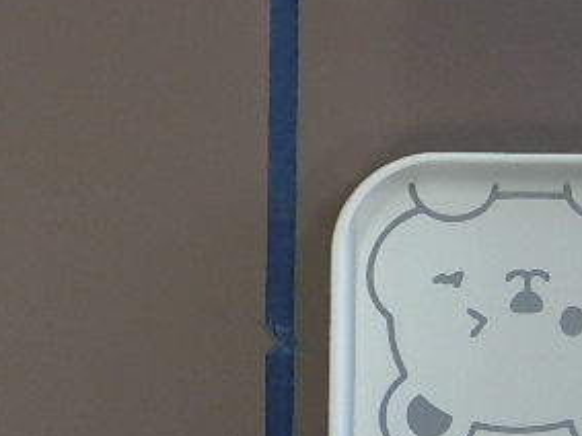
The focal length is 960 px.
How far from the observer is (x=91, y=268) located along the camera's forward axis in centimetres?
32.2

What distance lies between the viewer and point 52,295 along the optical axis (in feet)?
1.052

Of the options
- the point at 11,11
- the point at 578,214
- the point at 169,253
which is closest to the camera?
the point at 11,11

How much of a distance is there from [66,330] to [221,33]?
0.372 ft

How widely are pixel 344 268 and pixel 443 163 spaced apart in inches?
1.93

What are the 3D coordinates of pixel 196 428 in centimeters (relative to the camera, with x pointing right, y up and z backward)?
(-3.3, -7.3, -33.6)

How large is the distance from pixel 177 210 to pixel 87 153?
36mm

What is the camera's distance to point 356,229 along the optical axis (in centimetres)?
33.3

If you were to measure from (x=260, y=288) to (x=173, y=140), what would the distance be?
59 millimetres

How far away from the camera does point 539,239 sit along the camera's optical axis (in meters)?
0.347

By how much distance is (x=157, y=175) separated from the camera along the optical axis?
1.056 ft

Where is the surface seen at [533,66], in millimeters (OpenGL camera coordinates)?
(84, 53, -340)

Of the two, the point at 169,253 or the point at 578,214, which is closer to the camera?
the point at 169,253

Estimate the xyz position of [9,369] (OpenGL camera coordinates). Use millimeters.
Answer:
(-95, -51, -321)

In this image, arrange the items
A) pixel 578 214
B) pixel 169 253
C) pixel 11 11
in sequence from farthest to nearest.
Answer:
pixel 578 214 > pixel 169 253 > pixel 11 11

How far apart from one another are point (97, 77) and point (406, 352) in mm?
143

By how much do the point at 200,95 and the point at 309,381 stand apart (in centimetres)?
10.6

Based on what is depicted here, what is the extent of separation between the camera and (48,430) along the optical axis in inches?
12.86

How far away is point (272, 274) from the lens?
0.333 m

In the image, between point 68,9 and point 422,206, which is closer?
point 68,9

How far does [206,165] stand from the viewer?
324 mm

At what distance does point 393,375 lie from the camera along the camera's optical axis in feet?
1.129

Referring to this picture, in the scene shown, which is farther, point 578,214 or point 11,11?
point 578,214
